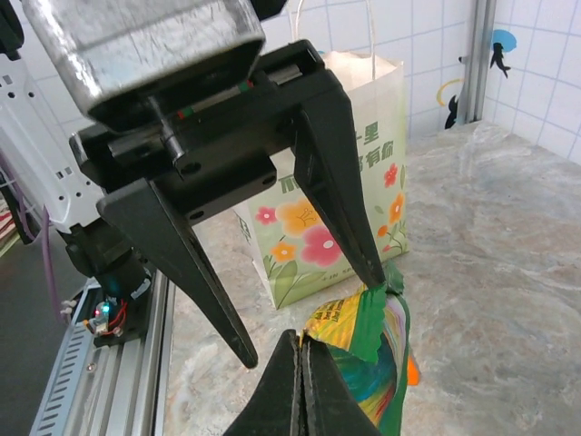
### Tell me the distance from the camera to the point at (229,338).
5.0 inches

### Tell me the distance from the camera to the point at (270,269).
16.7 inches

### Tell me the distance from the camera to the point at (305,272).
17.1 inches

### Tell me the distance from the camera to the point at (230,123).
5.0 inches

### Tell me the distance from the camera to the point at (278,107).
5.2 inches

### Tell me the distance from the camera to the point at (137,184).
4.7 inches

